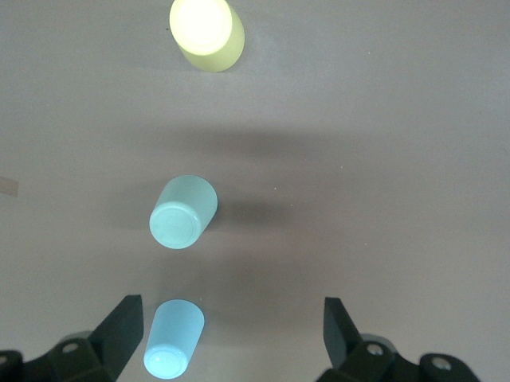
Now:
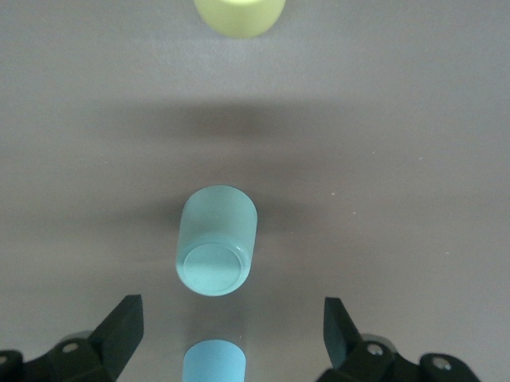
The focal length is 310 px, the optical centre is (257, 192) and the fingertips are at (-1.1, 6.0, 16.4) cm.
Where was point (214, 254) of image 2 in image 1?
[176, 216]
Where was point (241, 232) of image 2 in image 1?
[198, 206]
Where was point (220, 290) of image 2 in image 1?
[178, 244]
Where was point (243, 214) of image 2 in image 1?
[204, 195]
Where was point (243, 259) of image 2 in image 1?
[196, 225]
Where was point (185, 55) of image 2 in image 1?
[171, 80]
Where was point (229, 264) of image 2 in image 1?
[185, 225]
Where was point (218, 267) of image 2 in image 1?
[178, 226]
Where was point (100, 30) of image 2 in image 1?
[115, 60]
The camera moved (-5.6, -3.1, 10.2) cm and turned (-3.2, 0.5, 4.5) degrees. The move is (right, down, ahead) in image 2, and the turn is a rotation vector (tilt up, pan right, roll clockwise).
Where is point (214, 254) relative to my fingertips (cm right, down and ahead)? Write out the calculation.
In image 1: (176, 216)
Lens distortion: small
With the camera's turn undone = (176, 216) rotated by (3.2, -0.5, -4.5) degrees = (175, 205)
Disparity in y = 205 - 254 = -49 px
Pixels from centre = 205 - 192 = 13 px
Depth = (focal length · move down - pixels from centre · move ahead) / disparity = (310 · (-3.1) - 13 · 10.2) / (-49) = (-961 - 132.6) / (-49) = -1093.6 / (-49) = 22.3 cm
Right of the camera = (x - centre x) · depth / focal length = (214 - 257) · 22.3 / 310 = -3.1 cm
Down from the camera = (y - centre y) · depth / focal length = (254 - 192) · 22.3 / 310 = 4.5 cm
From the fingertips = (right, down, depth) - fingertips = (-3.1, 4.5, 22.3) - (-1.1, 6.0, 16.4) = (-2.0, -1.5, 5.9) cm
Would closing now pinch that exact spot? no
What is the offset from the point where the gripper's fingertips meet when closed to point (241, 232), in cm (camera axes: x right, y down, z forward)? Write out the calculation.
In image 1: (198, 206)
Lens distortion: small
With the camera's turn undone = (198, 206) rotated by (3.2, -0.5, -4.5) degrees = (196, 193)
Disparity in x = 196 - 241 = -45 px
Pixels from centre = 196 - 257 = -61 px
Depth = (focal length · move right - pixels from centre · move ahead) / disparity = (310 · (-5.6) - (-61) · 10.2) / (-45) = (-1736 - (-622.2)) / (-45) = -1113.8 / (-45) = 24.8 cm
Right of the camera = (x - centre x) · depth / focal length = (241 - 257) · 24.8 / 310 = -1.3 cm
Down from the camera = (y - centre y) · depth / focal length = (232 - 192) · 24.8 / 310 = 3.2 cm
From the fingertips = (right, down, depth) - fingertips = (-1.3, 3.2, 24.8) - (-1.1, 6.0, 16.4) = (-0.2, -2.8, 8.4) cm
Would closing now pinch that exact spot? no
